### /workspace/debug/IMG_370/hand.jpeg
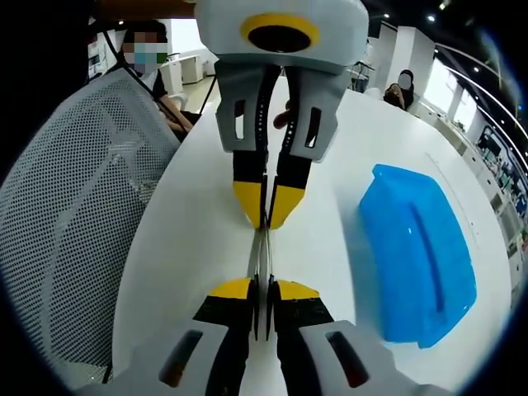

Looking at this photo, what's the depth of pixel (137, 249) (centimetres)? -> 12.9 cm
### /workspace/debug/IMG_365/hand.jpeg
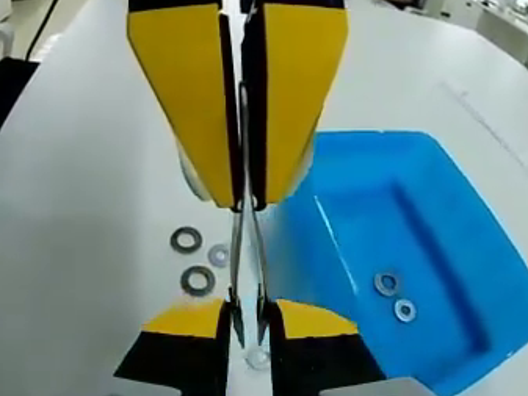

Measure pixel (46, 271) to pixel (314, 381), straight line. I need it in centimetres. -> 16.8 cm
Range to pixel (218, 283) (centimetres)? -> 18.3 cm
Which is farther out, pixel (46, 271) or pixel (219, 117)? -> Pixel (46, 271)
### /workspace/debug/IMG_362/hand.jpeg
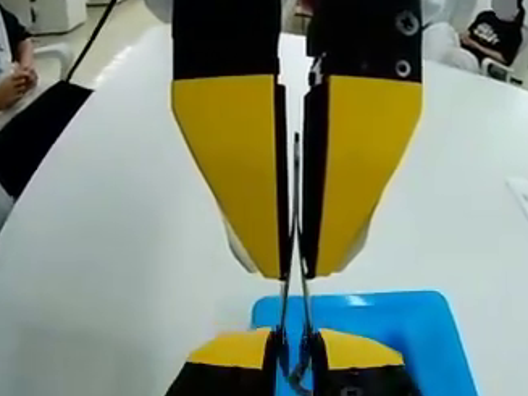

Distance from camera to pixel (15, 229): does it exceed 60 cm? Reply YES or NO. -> NO
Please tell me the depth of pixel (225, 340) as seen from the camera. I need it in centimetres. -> 9.8 cm
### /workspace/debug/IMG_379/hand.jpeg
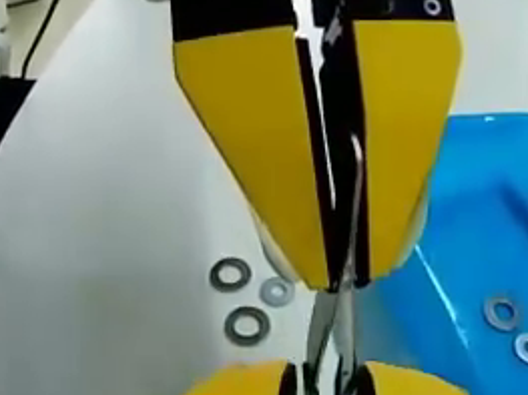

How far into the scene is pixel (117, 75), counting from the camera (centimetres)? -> 36.1 cm
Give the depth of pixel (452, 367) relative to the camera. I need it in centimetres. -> 12.1 cm
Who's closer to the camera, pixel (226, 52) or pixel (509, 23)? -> Pixel (226, 52)
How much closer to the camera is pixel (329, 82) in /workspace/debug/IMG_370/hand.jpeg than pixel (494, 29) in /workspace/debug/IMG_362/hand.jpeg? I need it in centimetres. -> 156.2 cm
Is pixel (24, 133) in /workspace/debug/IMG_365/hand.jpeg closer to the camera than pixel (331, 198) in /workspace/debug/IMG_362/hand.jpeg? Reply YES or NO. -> NO
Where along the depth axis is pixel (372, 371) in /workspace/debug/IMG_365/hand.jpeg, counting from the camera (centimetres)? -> 7.0 cm
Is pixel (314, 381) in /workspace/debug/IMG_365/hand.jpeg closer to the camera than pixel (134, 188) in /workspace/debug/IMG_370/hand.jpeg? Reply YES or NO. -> YES
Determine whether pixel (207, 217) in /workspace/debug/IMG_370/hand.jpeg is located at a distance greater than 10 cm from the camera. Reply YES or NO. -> YES
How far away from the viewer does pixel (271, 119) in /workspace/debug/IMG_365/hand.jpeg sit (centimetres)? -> 7.3 cm
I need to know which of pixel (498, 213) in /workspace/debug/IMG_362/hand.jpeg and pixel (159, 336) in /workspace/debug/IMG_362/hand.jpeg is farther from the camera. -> Pixel (498, 213) in /workspace/debug/IMG_362/hand.jpeg
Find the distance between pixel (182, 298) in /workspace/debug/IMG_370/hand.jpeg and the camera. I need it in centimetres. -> 11.0 cm
